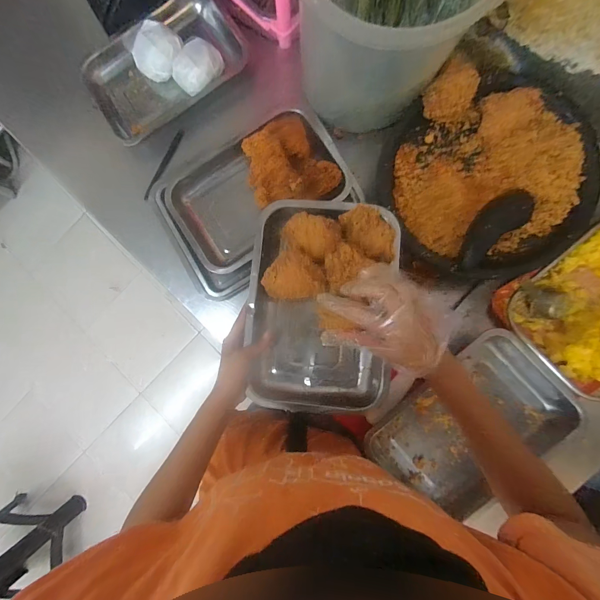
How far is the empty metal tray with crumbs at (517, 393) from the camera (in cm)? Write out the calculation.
Edges: (403, 483), (545, 368)
Actual size ≈ 31.0 cm
Size in pixels = sqrt((545 - 403)^2 + (483 - 368)^2) = 183 px
Focal length ≈ 320 px
Depth = focal length * actual size / size in pixels = 320 * 31.0 / 183 = 54.2 cm
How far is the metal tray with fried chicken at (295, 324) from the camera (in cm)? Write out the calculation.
Edges: (318, 201), (318, 413)
Actual size ≈ 30.9 cm
Size in pixels = 413 - 201 = 212 px
Depth = focal length * actual size / size in pixels = 320 * 30.9 / 212 = 46.6 cm
